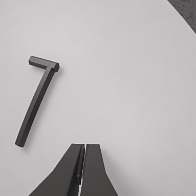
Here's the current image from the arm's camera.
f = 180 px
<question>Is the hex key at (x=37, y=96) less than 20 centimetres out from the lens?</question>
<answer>Yes.</answer>
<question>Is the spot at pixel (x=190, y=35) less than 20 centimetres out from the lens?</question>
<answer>Yes.</answer>
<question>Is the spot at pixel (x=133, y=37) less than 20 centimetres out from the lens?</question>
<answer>Yes.</answer>
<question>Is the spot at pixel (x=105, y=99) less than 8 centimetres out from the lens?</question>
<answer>No.</answer>
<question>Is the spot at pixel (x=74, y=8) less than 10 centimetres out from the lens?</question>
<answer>No.</answer>
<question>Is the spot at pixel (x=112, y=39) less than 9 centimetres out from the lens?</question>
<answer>No.</answer>
